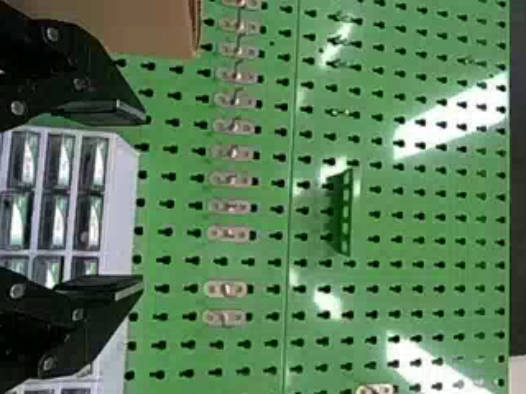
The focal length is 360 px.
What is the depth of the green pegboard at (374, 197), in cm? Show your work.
Actual size ≈ 85.1 cm
Edges: (140, 197), (508, 197)
Size in the image = 508 - 140 = 368 px
Distance from the camera = focal length × actual size / size in the image = 360 × 85.1 / 368 = 83.2 cm
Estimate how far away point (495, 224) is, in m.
0.86
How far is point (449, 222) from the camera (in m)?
0.84
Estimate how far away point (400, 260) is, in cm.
80.5
